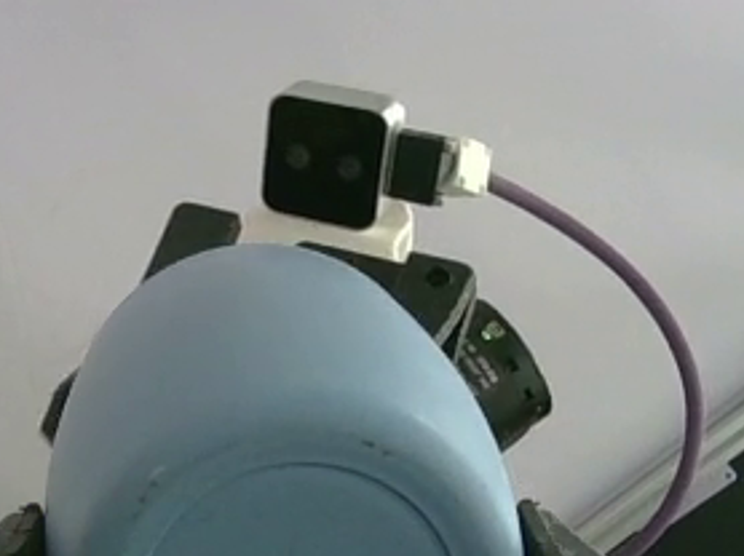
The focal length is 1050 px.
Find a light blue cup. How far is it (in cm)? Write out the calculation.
Position in the image: (287, 530)
Edges: (46, 534), (517, 534)
Size in the image = 517 - 46 = 471 px
Actual size ≈ 5.4 cm
Distance from the camera = focal length · actual size / size in the image = 1050 · 5.4 / 471 = 12.0 cm
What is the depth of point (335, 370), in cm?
11.9
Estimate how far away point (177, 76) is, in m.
0.755
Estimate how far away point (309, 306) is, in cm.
13.4
